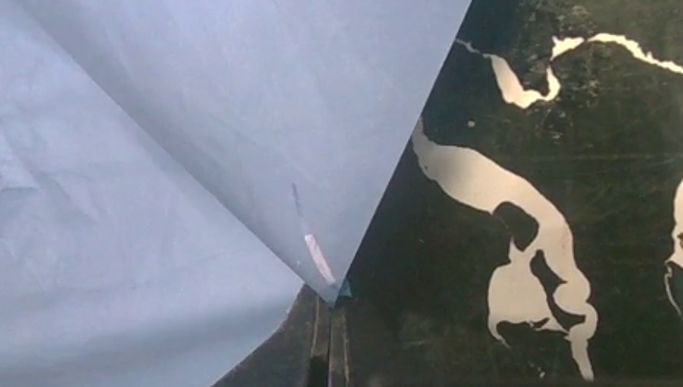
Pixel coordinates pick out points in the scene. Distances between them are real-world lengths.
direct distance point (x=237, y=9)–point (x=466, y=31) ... 0.048 m.
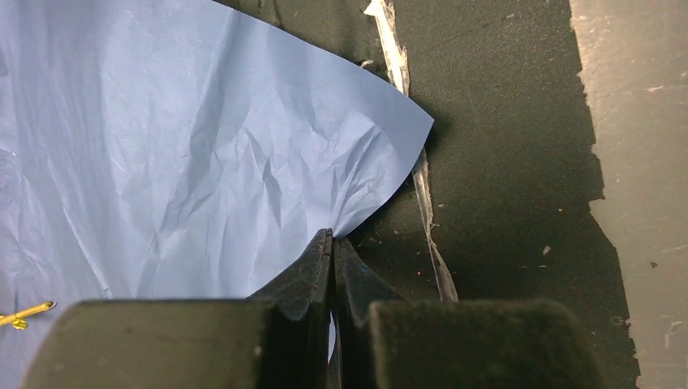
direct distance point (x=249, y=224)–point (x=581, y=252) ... 0.130 m.
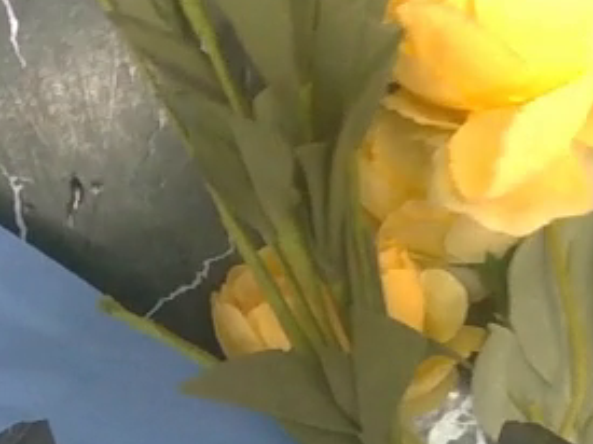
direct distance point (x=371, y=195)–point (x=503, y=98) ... 0.038 m.
